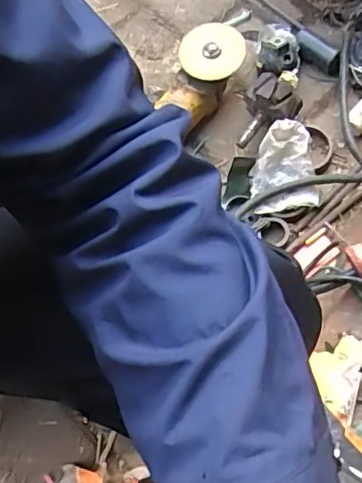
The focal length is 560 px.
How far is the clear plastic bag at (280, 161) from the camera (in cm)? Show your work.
Endpoints: (285, 119), (285, 211)
Actual span ~ 13.2 cm
Span in pixels = 211 - 119 = 92 px
Depth = focal length * actual span / span in pixels = 560 * 13.2 / 92 = 80.3 cm
